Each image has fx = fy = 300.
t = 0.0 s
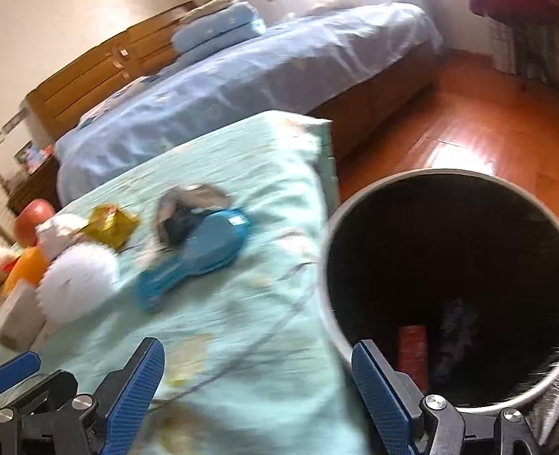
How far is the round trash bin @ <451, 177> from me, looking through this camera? Close to 22.8 cm.
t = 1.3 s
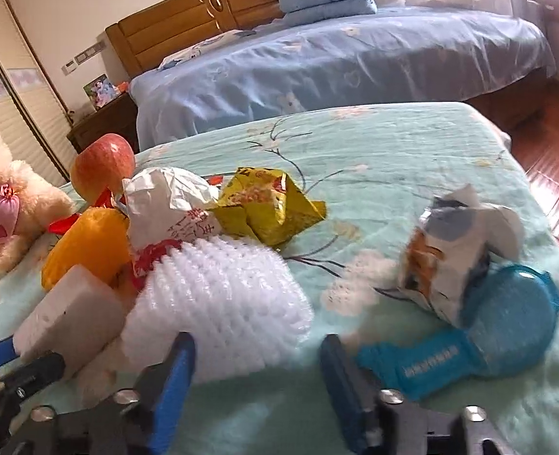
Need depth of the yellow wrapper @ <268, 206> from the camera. Estimated at 15.2 cm.
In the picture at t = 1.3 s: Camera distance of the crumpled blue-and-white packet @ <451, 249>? It's about 10.1 cm away.
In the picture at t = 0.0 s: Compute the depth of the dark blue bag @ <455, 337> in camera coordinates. 25.7 cm or so.
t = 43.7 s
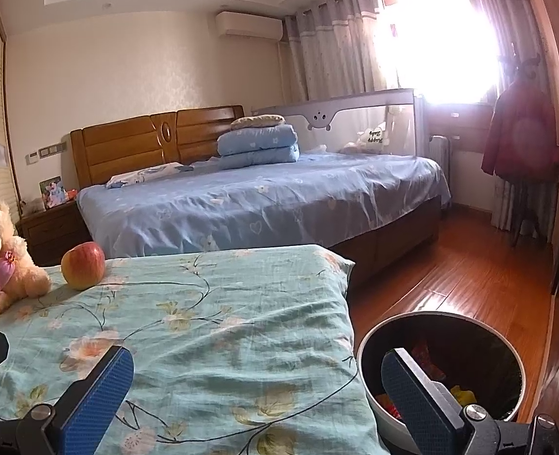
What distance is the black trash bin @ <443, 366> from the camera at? About 32.8 cm from the camera.
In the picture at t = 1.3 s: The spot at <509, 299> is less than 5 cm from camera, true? No
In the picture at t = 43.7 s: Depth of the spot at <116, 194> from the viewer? It's roughly 145.8 cm from the lens.
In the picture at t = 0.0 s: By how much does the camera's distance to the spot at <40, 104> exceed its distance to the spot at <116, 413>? It's 161.7 cm deeper.
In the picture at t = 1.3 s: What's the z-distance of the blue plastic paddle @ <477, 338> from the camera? Estimated at 9.3 cm.
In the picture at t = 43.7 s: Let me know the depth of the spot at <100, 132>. Approximately 216.1 cm.
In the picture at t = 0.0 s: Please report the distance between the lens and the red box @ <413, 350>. The camera is 28.1 cm from the red box @ <413, 350>.
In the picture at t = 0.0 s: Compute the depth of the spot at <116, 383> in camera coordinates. Depth: 7.2 cm.
